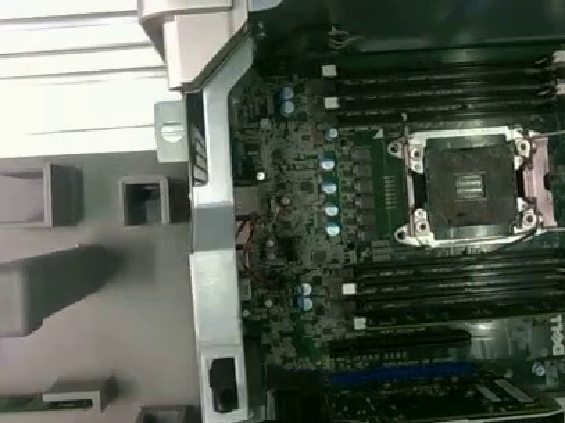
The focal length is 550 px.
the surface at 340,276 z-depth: 35.3 cm.
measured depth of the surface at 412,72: 35.6 cm.
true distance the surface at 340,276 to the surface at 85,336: 17.1 cm.
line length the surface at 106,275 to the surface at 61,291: 8.0 cm.
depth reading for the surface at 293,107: 34.7 cm.
